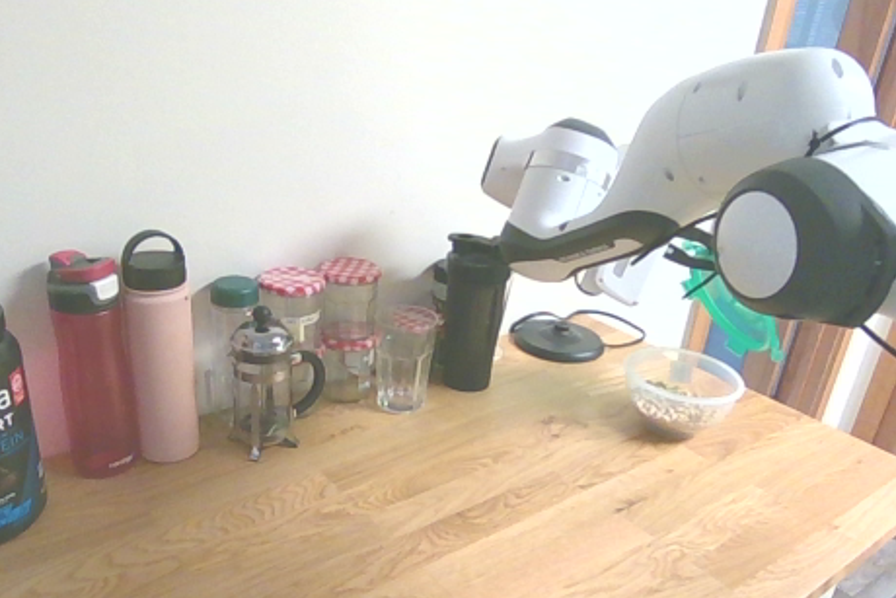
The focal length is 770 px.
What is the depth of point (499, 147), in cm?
90.5
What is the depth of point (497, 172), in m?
0.906
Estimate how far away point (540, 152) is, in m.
0.842
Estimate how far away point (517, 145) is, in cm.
88.7
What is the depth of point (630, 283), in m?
0.978
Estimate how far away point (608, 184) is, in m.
0.668
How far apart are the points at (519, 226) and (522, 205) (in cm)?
2.5
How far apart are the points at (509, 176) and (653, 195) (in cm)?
28.9
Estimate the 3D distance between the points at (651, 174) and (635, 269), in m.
0.367
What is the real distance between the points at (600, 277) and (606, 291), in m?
0.020
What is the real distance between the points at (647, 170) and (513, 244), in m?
0.228
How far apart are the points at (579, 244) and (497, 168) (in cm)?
21.8
